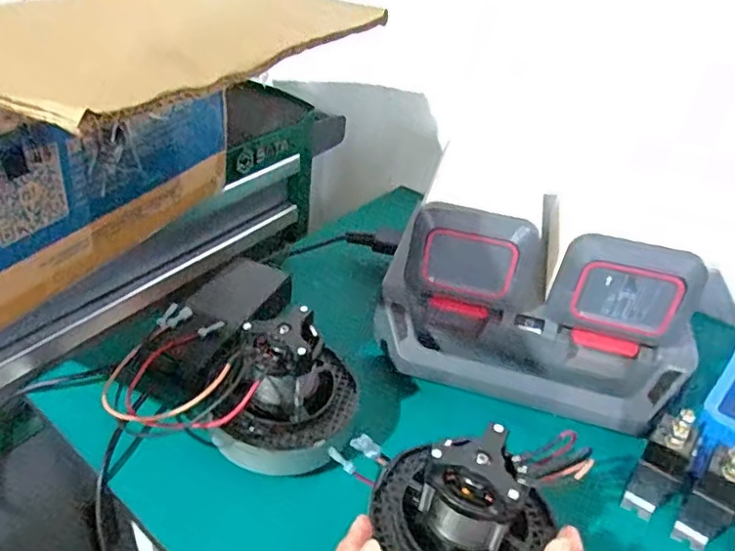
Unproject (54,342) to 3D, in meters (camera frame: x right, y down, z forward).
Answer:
(-0.319, 0.068, 0.581)

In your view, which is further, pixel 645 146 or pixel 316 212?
pixel 316 212

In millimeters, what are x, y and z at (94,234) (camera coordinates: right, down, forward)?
(-211, -31, 442)

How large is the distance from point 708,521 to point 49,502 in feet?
2.134

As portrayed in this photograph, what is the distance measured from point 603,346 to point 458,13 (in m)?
0.708

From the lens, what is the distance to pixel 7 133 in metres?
0.345

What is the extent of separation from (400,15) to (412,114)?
25.8 centimetres

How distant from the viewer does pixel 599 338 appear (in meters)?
0.549

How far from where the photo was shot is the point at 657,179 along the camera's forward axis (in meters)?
0.893

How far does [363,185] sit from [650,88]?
18.12 inches

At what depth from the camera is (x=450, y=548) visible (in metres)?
0.397

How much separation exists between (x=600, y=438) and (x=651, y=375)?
7.2 cm

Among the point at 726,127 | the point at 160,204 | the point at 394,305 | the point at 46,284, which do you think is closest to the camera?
the point at 46,284

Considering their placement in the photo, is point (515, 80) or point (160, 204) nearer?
point (160, 204)

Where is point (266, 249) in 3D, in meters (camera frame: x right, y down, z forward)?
(-0.144, -0.037, 0.829)

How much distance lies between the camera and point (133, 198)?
1.538 feet

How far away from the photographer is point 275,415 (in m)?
0.467

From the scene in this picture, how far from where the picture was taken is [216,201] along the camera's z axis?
71.7 centimetres

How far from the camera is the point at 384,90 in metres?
0.879

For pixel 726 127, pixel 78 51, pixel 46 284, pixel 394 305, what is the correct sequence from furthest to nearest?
pixel 726 127 → pixel 394 305 → pixel 46 284 → pixel 78 51

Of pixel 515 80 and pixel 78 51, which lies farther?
pixel 515 80

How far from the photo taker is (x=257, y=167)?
0.748 metres

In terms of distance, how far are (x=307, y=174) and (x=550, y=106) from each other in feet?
1.233
